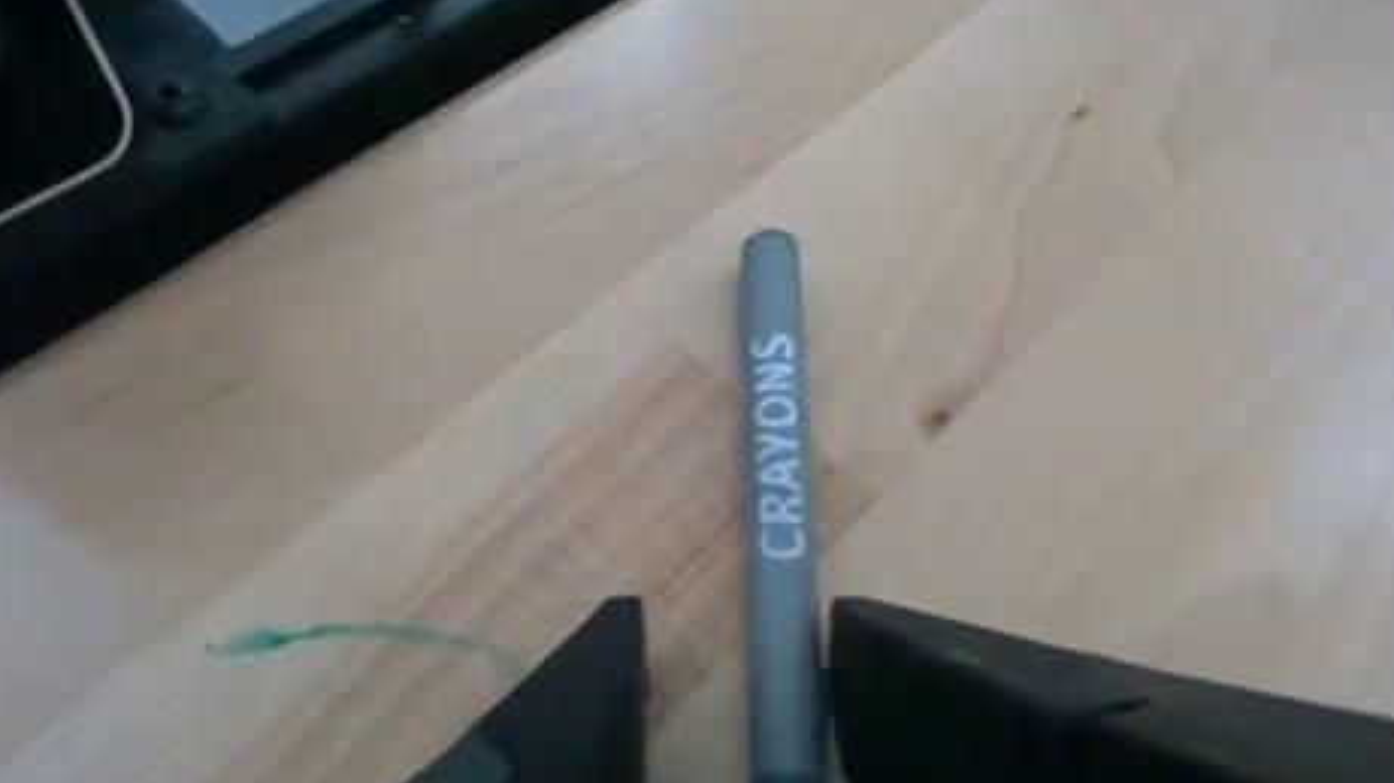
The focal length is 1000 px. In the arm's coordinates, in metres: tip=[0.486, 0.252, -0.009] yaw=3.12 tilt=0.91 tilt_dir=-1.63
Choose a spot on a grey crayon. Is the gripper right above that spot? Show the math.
Grey crayon: at (775, 461)
Spot straight below the gripper: (765, 649)
Gap right in the image: about 0.003 m
Gap up in the image: about 0.023 m
Image right, in the arm's axes = (cos(yaw), sin(yaw)) = (cos(3.12), sin(3.12)) = (-1.000, 0.022)
Image up, in the arm's axes = (-sin(yaw), cos(yaw)) = (-0.022, -1.000)
Move = gap right * image right + gap up * image up = 0.003 * (-1.000, 0.022) + 0.023 * (-0.022, -1.000) = (-0.004, -0.023) m
Target = tip + move = (0.486, 0.252) + (-0.004, -0.023) = (0.482, 0.229) m
Length of the move = sqrt((-0.004)^2 + (-0.023)^2) = 0.023 m
Lined up (within 0.02 m)? 0.023 >= 0.02, so no
